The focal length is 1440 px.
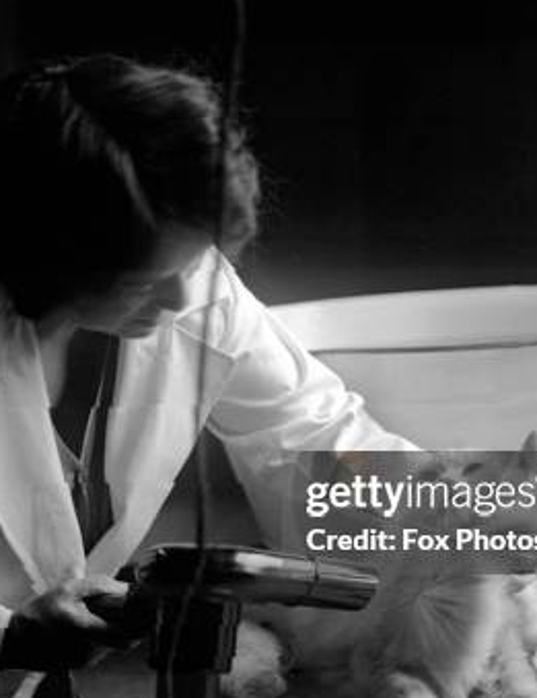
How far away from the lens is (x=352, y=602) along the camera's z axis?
1.51 m

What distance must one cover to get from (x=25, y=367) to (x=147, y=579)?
247 millimetres

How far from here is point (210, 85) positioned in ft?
4.72

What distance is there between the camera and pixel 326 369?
1492 millimetres

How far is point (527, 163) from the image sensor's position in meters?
1.48

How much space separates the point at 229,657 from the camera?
1485mm

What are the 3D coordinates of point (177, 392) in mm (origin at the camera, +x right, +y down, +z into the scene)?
(-93, 44, 1486)

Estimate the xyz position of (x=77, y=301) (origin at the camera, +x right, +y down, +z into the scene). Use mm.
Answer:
(-191, -48, 1452)

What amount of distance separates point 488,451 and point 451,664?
224 mm

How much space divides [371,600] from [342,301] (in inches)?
12.4

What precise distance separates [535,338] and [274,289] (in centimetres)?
27

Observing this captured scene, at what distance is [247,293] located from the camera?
4.85ft

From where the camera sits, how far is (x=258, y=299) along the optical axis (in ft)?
4.86

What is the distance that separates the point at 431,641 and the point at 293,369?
315 millimetres

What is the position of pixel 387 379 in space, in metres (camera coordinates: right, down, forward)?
(0.12, 0.03, 1.46)

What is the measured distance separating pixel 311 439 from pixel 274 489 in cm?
6

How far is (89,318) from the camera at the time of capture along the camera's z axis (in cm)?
146

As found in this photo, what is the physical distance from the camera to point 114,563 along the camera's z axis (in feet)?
4.90
